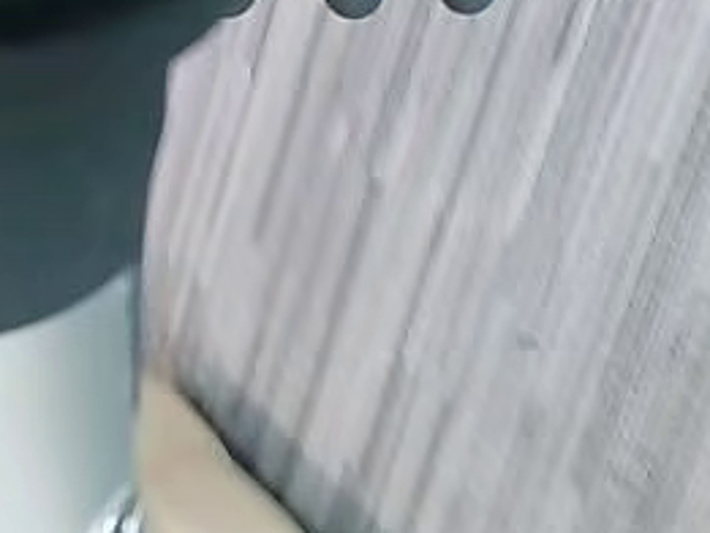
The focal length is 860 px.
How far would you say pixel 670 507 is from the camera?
688 millimetres

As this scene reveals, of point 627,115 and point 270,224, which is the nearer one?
point 627,115

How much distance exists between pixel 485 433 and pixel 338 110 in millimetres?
406

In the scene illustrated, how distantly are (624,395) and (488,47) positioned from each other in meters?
0.354

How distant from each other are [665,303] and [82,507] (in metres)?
0.671

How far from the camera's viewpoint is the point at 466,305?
84.0 centimetres

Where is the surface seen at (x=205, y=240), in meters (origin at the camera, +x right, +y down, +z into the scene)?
(-0.207, -0.036, 1.171)

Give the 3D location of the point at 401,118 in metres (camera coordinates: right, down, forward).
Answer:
(0.051, -0.162, 0.918)

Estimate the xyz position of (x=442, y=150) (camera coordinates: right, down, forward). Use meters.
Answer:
(0.090, -0.120, 0.876)

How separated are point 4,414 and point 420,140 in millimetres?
845

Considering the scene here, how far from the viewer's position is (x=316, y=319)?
0.990 metres

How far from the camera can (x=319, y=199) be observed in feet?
3.290

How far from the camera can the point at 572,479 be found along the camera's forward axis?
75.0 centimetres

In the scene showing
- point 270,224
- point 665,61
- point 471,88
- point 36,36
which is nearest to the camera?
point 36,36

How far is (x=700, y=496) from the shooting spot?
67.2 centimetres

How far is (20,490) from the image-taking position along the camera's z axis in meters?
0.080

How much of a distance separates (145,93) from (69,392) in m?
0.029

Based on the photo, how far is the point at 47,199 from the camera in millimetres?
66

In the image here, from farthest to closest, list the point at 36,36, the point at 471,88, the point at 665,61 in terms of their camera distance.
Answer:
the point at 471,88, the point at 665,61, the point at 36,36

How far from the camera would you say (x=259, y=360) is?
1.061m

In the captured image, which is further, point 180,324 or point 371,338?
point 180,324

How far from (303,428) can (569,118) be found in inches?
18.19

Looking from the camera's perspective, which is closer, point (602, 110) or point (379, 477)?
point (602, 110)
